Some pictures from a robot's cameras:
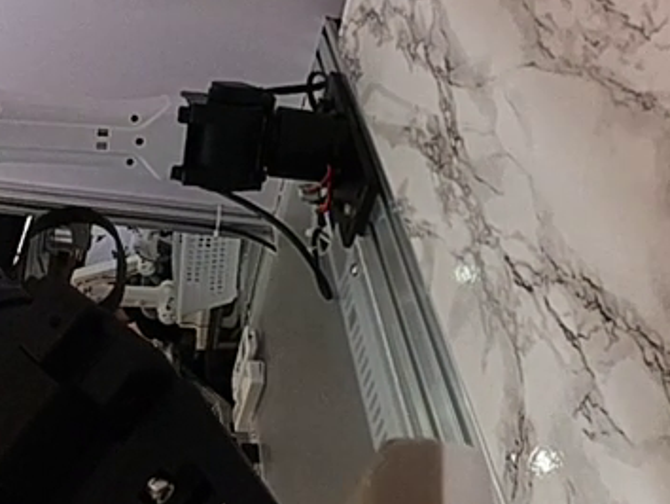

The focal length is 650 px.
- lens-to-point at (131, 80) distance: 71.6 cm
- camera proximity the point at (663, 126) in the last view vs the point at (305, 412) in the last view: the point at (663, 126) in the last view
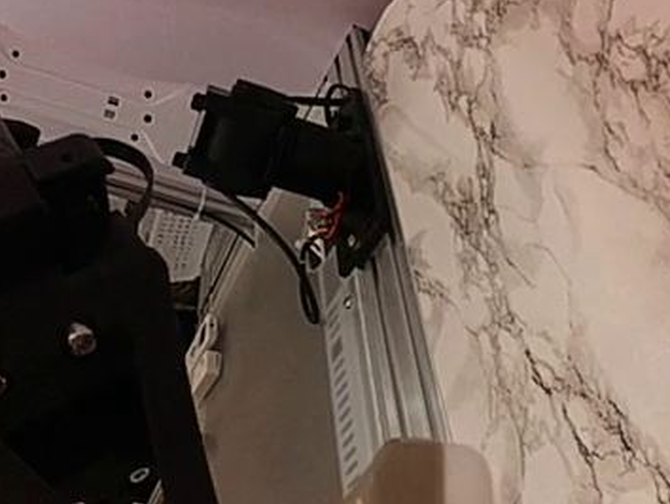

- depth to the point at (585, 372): 26.2 cm
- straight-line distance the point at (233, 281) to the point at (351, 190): 39.0 cm
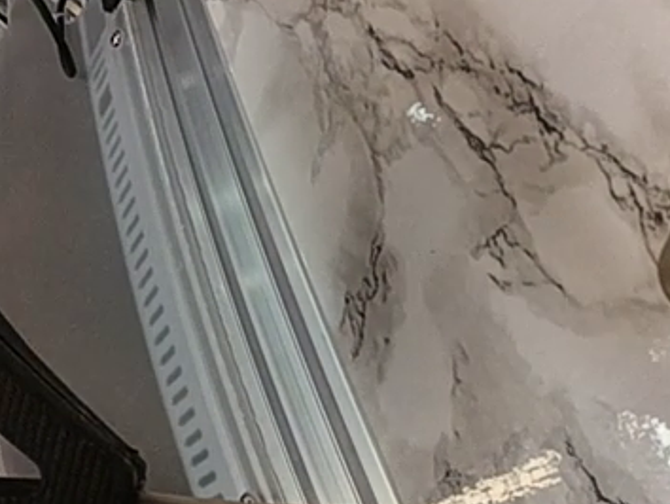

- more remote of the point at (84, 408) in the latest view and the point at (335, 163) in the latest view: the point at (335, 163) in the latest view
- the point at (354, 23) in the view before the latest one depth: 67.9 cm
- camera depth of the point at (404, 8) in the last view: 20.7 cm
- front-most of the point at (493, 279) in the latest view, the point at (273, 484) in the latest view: the point at (493, 279) in the latest view
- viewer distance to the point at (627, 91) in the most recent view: 15.1 cm
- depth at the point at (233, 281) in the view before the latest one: 88.0 cm
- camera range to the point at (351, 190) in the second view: 53.2 cm
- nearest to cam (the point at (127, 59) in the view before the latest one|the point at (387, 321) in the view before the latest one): the point at (387, 321) in the view before the latest one
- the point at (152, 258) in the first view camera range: 137.4 cm
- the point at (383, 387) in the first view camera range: 43.8 cm
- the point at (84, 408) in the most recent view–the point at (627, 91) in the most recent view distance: 14.4 cm
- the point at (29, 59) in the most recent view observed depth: 52.7 cm
